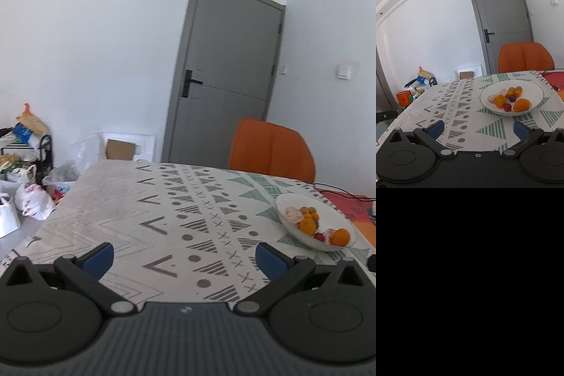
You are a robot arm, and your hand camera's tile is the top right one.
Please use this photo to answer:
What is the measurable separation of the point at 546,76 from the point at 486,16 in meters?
1.448

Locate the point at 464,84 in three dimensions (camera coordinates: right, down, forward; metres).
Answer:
(-0.032, -0.052, 0.579)

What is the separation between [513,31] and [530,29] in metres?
0.300

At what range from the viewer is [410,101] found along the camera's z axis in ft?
7.091

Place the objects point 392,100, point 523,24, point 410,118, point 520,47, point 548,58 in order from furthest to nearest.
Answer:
point 392,100 > point 523,24 > point 520,47 > point 548,58 > point 410,118

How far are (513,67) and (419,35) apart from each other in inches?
70.98

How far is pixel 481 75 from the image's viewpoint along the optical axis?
1809 mm

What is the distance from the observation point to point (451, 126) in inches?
12.04

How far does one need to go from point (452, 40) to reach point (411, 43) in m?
0.892

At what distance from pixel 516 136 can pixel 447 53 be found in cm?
180.7

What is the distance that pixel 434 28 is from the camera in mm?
1569

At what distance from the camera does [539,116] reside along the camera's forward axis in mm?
243

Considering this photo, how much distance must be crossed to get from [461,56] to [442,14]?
0.874m

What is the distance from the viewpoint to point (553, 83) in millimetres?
377

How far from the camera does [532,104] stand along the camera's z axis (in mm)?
272

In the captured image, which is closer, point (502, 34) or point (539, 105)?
point (539, 105)

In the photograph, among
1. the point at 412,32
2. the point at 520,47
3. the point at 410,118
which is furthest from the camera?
the point at 412,32

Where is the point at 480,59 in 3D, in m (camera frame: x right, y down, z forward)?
(0.167, -0.574, 1.715)

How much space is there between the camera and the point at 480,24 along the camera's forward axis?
1437mm

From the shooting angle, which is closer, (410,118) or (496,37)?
(410,118)

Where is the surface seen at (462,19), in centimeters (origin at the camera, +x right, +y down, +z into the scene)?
(-14.9, -119.9, 144.6)

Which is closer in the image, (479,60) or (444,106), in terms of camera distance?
(444,106)

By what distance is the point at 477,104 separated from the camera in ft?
1.219
